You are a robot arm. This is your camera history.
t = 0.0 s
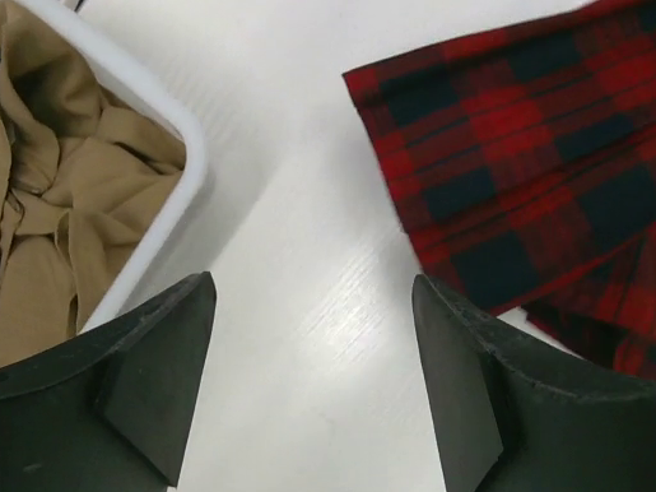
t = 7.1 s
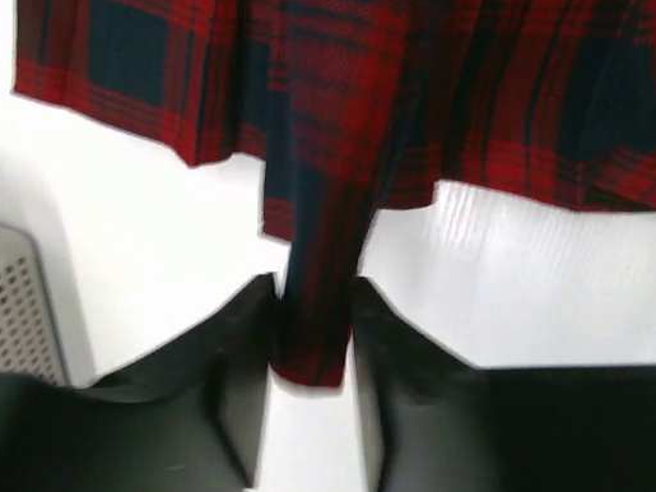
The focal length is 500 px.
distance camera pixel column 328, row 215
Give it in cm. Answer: 13.0
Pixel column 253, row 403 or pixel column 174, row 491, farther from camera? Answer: pixel column 253, row 403
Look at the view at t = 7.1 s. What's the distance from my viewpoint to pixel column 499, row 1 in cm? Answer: 18.5
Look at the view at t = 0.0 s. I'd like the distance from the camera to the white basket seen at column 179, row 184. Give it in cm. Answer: 30.4
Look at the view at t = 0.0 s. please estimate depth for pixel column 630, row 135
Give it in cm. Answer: 32.6
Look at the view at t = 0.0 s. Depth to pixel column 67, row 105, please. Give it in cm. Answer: 37.9
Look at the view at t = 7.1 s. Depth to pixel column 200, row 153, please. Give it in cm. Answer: 23.8
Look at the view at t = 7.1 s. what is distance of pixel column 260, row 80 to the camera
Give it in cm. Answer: 22.6
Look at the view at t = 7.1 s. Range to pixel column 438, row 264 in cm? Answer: 27.5
